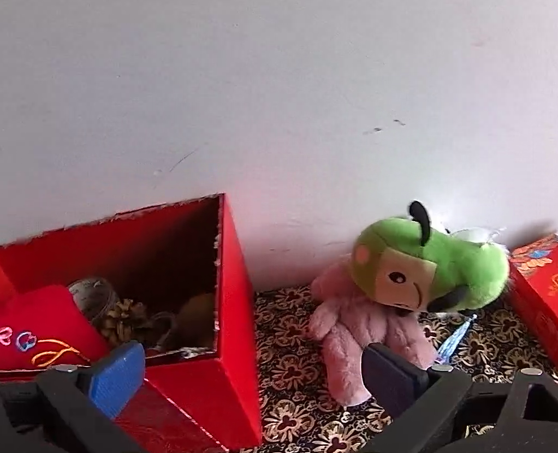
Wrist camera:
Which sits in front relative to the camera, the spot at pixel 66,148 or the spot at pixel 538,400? the spot at pixel 538,400
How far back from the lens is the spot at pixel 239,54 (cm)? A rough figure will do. 32cm
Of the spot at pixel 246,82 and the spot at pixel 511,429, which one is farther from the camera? the spot at pixel 246,82
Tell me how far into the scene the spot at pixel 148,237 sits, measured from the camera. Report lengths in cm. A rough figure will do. 40cm
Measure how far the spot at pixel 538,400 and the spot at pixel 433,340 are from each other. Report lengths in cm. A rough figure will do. 30cm
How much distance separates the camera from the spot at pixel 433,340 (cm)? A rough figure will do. 35cm
